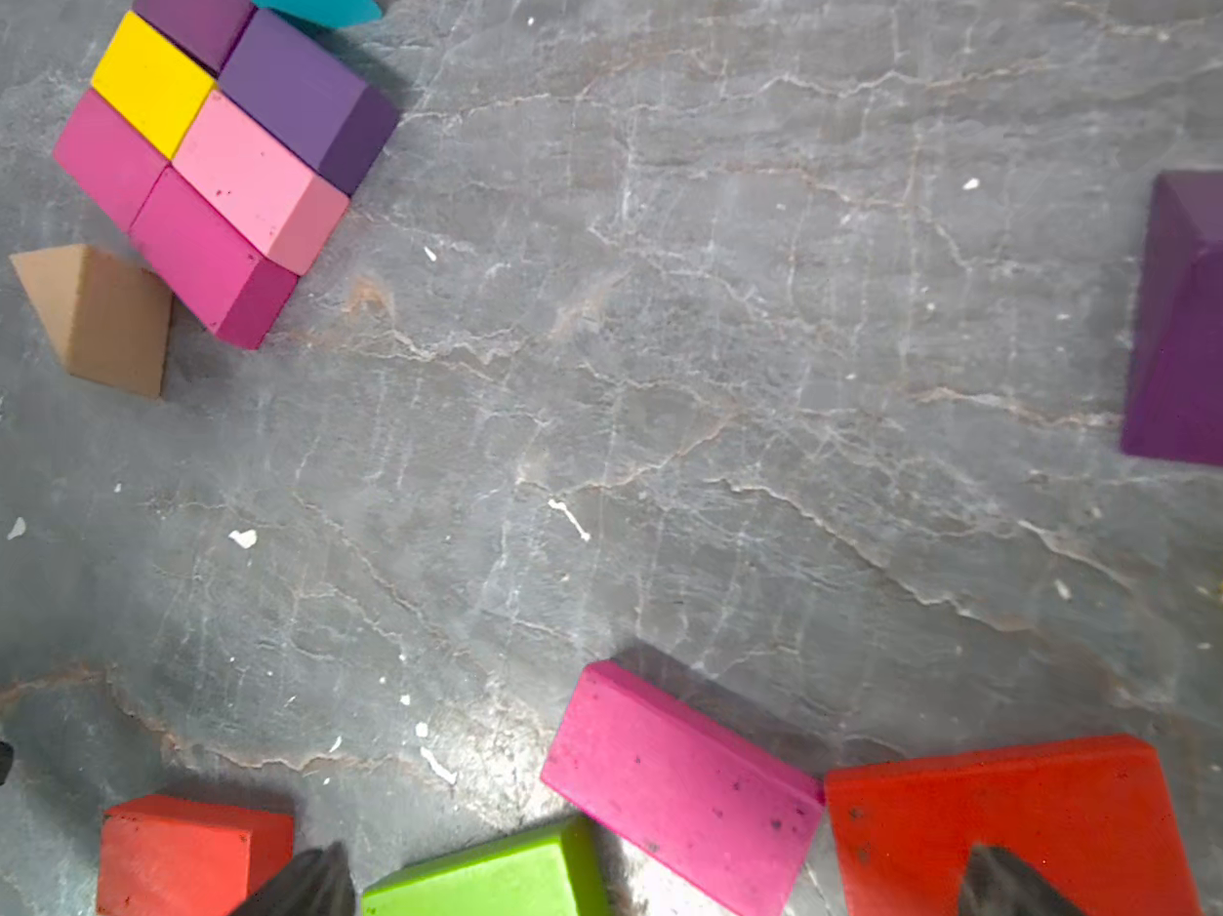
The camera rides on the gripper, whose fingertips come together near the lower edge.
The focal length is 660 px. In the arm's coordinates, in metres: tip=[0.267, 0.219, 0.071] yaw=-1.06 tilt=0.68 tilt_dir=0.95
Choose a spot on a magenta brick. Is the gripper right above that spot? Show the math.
Magenta brick: at (672, 779)
Spot straight below the gripper: (732, 794)
Error right in the picture ≈ -0.014 m
Error up in the picture ≈ 0.001 m
Picture right, in the arm's axes = (cos(yaw), sin(yaw)) = (cos(-1.06), sin(-1.06)) = (0.489, -0.872)
Picture up, in the arm's axes = (-sin(yaw), cos(yaw)) = (0.872, 0.489)
Move = error right × picture right + error up × picture up = -0.014 × (0.489, -0.872) + 0.001 × (0.872, 0.489) = (-0.006, 0.013) m
Target = tip + move = (0.267, 0.219) + (-0.006, 0.013) = (0.261, 0.232) m
Length of the move = √((-0.006)² + 0.013²) = 0.014 m
Lined up (within 0.02 m)? 0.014 < 0.02, so yes
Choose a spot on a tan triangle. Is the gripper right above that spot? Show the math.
Tan triangle: at (47, 271)
Spot straight below the gripper: (732, 794)
Error right in the picture ≈ -0.225 m
Error up in the picture ≈ 0.136 m
Picture right, in the arm's axes = (cos(yaw), sin(yaw)) = (cos(-1.06), sin(-1.06)) = (0.489, -0.872)
Picture up, in the arm's axes = (-sin(yaw), cos(yaw)) = (0.872, 0.489)
Move = error right × picture right + error up × picture up = -0.225 × (0.489, -0.872) + 0.136 × (0.872, 0.489) = (0.009, 0.263) m
Target = tip + move = (0.267, 0.219) + (0.009, 0.263) = (0.276, 0.482) m
Length of the move = √(0.009² + 0.263²) = 0.263 m
Lined up (within 0.02 m)? 0.263 ≥ 0.02, so no
